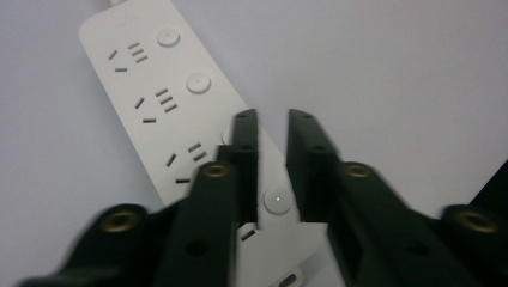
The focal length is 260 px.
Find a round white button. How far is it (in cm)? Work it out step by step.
Pixel: (198, 80)
Opposite edges: (187, 83), (210, 83)
Span in the image = 210 - 187 = 23 px
Actual span ~ 1.4 cm
Depth = focal length * actual span / span in the image = 260 * 1.4 / 23 = 15.8 cm
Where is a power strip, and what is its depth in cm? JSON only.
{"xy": [176, 101], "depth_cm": 15.8}
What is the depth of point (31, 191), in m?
0.17
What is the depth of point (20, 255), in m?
0.15
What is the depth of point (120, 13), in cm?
18.2
